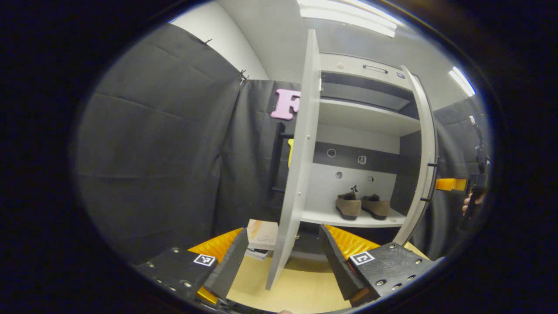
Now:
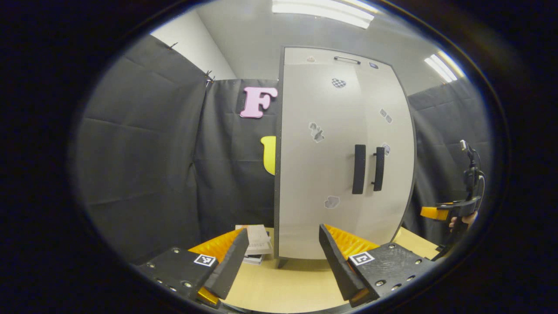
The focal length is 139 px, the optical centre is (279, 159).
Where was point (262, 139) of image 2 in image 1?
[289, 141]
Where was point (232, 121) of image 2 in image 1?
[262, 119]
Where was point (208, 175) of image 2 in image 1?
[232, 168]
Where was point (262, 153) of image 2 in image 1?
[288, 153]
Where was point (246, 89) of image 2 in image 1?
[278, 90]
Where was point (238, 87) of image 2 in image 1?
[270, 88]
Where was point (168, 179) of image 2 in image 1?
[193, 166]
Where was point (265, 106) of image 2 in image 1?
[295, 109]
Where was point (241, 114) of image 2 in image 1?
[272, 114]
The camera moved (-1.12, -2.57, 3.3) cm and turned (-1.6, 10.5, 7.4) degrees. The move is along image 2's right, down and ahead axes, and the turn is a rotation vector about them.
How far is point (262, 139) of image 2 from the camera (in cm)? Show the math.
In image 1: (289, 141)
Lens distortion: small
Corrected for the turn = (289, 141) rotated by (1.6, -10.5, -7.4) degrees = (261, 137)
Disparity in y = 137 - 139 = -2 px, too small to triangulate
Estimated depth ≈ 99.8 cm
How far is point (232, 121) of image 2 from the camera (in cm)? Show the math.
In image 1: (262, 119)
Lens distortion: too large to triangulate
Estimated depth ≈ 99.8 cm
